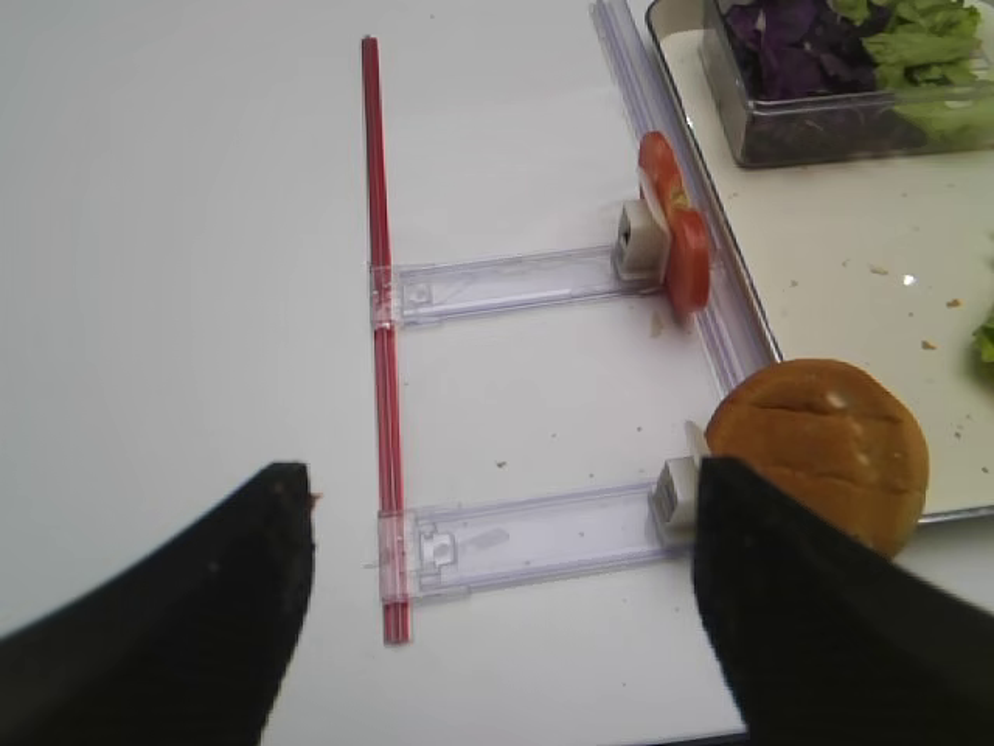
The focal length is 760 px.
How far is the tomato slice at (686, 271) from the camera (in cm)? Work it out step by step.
Physical size ~ 5.0 cm
Edges: (686, 210), (686, 316)
Apparent size = 316 - 210 = 106 px
Depth = focal length * physical size / apparent size = 760 * 5.0 / 106 = 35.8 cm
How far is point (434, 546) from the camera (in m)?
0.332
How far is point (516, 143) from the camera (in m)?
0.469
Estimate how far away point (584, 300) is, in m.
0.401
